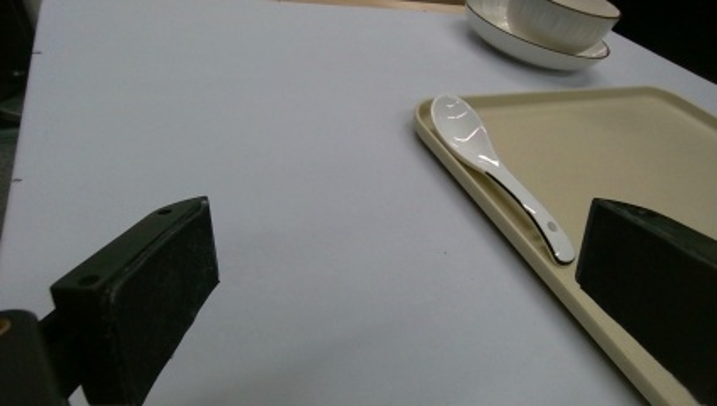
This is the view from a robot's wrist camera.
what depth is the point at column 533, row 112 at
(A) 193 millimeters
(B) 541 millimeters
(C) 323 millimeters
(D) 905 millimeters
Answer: C
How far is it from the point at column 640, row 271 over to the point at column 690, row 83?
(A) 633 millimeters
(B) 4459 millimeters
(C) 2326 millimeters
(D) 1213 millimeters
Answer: A
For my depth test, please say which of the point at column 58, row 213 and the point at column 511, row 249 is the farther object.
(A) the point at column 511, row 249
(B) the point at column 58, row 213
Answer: A
